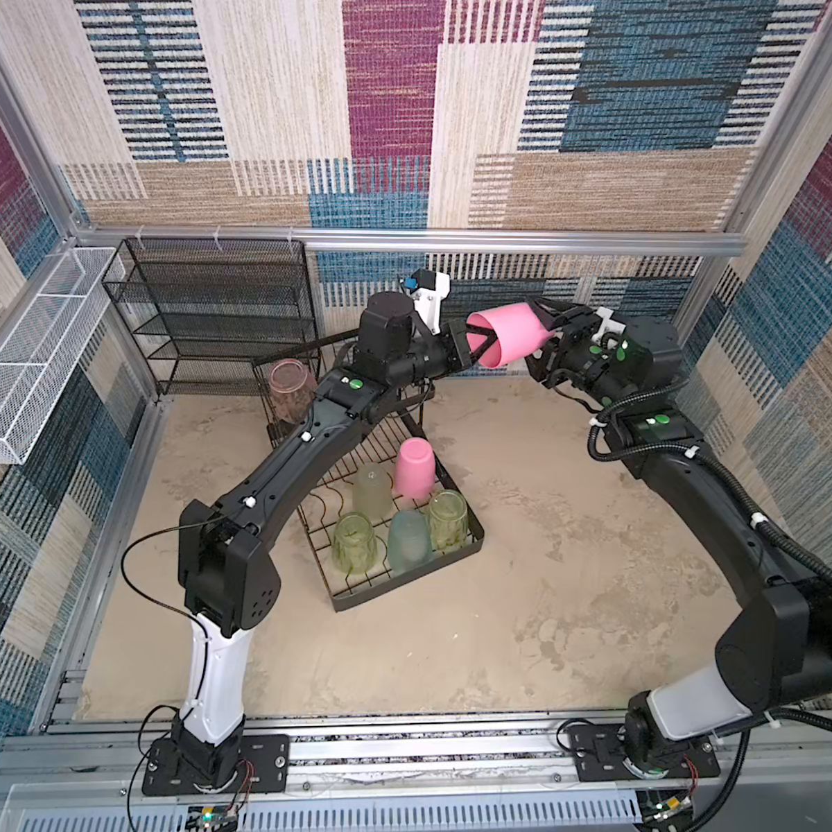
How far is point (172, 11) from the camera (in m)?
0.71
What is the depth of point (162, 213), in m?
0.94
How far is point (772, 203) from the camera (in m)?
0.90
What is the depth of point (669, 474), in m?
0.56
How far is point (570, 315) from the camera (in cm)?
68.2
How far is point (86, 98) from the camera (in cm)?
79.3
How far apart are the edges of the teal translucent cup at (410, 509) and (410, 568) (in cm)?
11.3
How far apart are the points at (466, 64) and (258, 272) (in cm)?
50.9
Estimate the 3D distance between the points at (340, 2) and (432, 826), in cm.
111.4
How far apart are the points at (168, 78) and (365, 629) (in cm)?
89.9
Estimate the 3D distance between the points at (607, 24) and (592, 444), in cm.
59.5
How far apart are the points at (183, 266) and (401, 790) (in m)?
0.97
